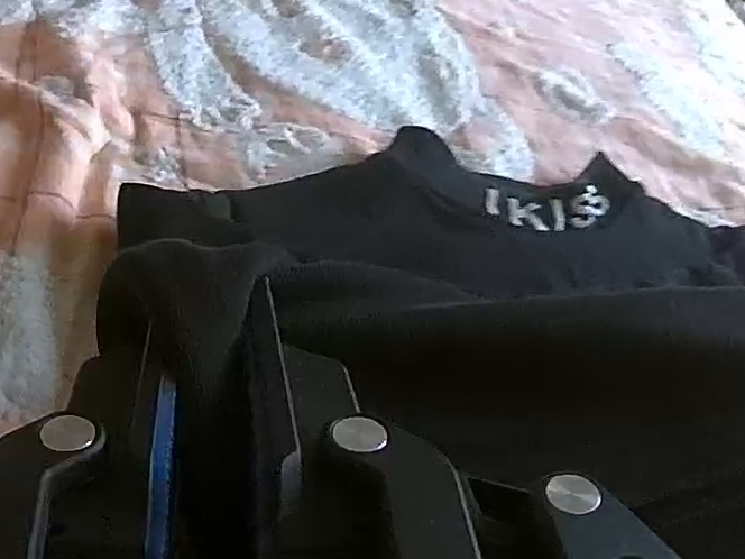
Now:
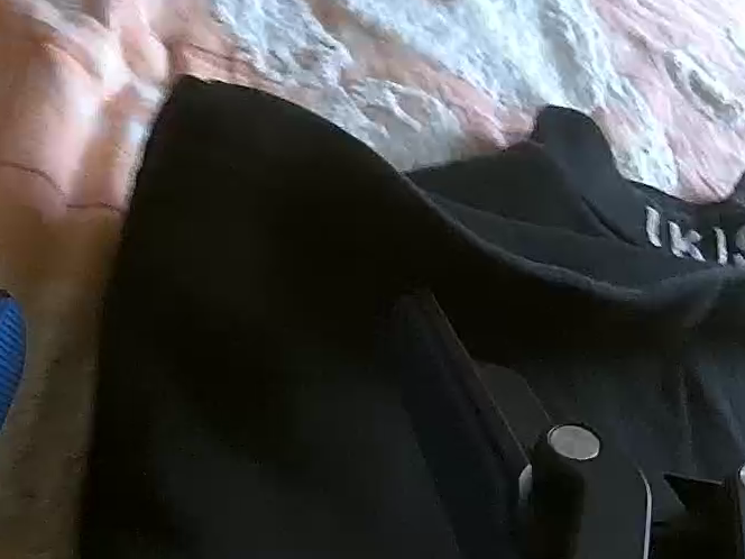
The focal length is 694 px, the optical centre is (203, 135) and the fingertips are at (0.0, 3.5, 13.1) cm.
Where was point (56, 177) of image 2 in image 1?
[70, 199]
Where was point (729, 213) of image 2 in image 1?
[569, 189]
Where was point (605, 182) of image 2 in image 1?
[446, 174]
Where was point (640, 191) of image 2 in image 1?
[485, 179]
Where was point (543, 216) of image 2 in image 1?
[391, 199]
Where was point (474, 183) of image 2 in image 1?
[340, 182]
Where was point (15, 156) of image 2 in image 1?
[43, 188]
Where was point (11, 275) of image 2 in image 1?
[50, 257]
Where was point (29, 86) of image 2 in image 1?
[47, 146]
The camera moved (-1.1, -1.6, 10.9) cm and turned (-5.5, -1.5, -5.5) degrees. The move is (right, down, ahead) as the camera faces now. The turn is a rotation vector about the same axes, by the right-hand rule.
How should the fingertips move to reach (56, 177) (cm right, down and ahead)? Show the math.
Match in image 1: (70, 199)
Lens distortion: small
Corrected for the turn = (70, 199) rotated by (5.5, 1.5, 5.5) degrees = (87, 120)
Disparity in y = 120 - 177 = -57 px
Pixels from centre = 120 - 135 = -15 px
Depth = (focal length * move down - pixels from centre * move ahead) / disparity = (694 * (-1.6) - (-15) * 10.9) / (-57) = (-1110.4 - (-163.5)) / (-57) = -946.9 / (-57) = 16.6 cm
Right of the camera = (x - centre x) * depth / focal length = (56 - 203) * 16.6 / 694 = -3.5 cm
Down from the camera = (y - centre y) * depth / focal length = (177 - 135) * 16.6 / 694 = 1.0 cm
Offset = (right, down, depth) - fingertips = (-3.5, 1.0, 16.6) - (0.0, 3.5, 13.1) = (-3.5, -2.5, 3.5) cm
Would the fingertips close on that exact spot? no
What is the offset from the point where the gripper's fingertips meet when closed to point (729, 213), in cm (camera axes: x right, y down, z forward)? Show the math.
Match in image 1: (569, 189)
Lens distortion: too large to triangulate
Estimated depth ≈ 21.4 cm
Right of the camera ≈ 20.8 cm
Down from the camera ≈ 3.1 cm
Offset = (right, down, depth) - fingertips = (20.8, 3.1, 21.4) - (0.0, 3.5, 13.1) = (20.8, -0.4, 8.3) cm
Would the fingertips close on that exact spot? no
